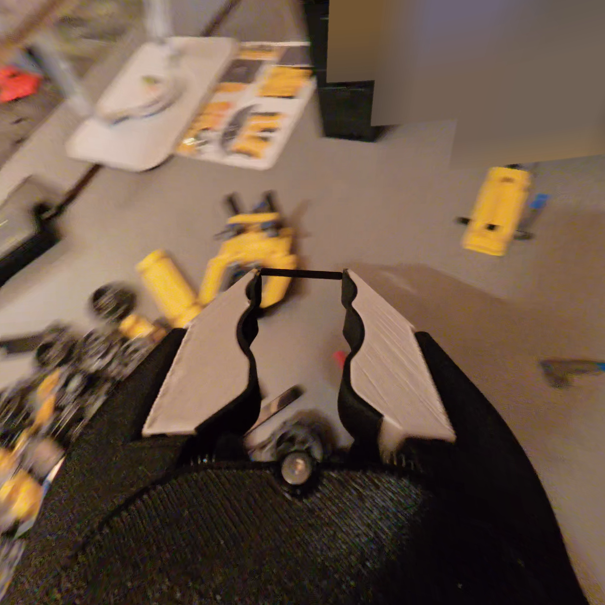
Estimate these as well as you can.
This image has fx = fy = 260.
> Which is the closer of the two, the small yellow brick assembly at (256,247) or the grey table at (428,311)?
the grey table
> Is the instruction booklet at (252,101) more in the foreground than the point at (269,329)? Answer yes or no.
no
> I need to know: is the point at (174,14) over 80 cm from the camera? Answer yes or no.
no
